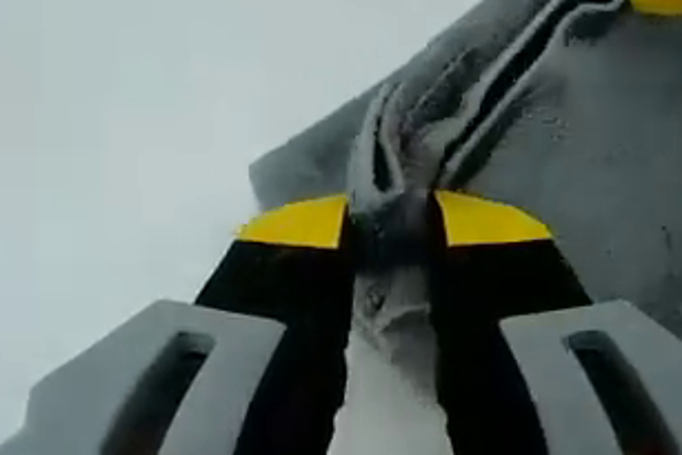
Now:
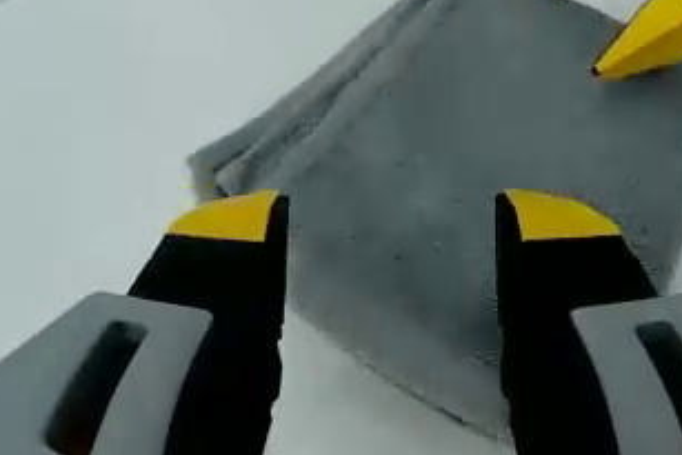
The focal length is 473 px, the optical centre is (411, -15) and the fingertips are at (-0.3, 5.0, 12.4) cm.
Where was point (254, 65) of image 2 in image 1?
[309, 23]
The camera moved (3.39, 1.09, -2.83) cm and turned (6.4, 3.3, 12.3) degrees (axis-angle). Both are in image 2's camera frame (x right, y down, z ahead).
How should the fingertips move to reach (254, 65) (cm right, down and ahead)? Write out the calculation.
In image 1: (309, 23)
Lens distortion: too large to triangulate
Estimated depth ≈ 24.7 cm
Right of the camera ≈ -8.6 cm
Down from the camera ≈ 4.4 cm
From the fingertips = (right, down, depth) - fingertips = (-8.6, 4.4, 24.7) - (-0.3, 5.0, 12.4) = (-8.3, -0.6, 12.3) cm
If I closed now, would that point be between the fingertips? no
